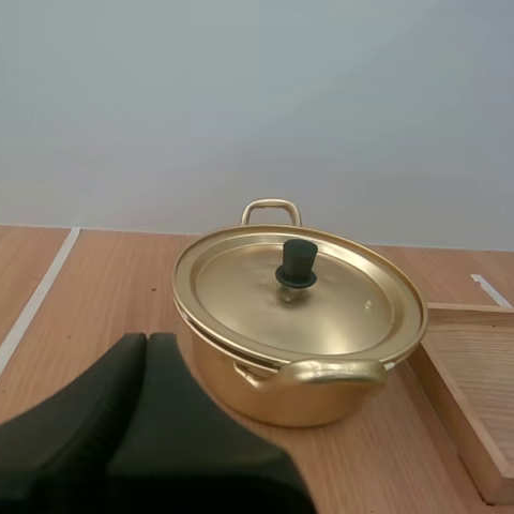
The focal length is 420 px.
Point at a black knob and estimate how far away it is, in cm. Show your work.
Pixel: (298, 263)
Edge pixels: (295, 288), (297, 239)
Size in pixels = √((297 - 295)² + (288 - 239)²) = 49 px
Actual size ≈ 3.4 cm
Distance = focal length · actual size / size in pixels = 420 · 3.4 / 49 = 29.1 cm
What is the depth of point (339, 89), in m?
0.414
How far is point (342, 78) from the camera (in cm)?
40.9
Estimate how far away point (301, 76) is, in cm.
40.9
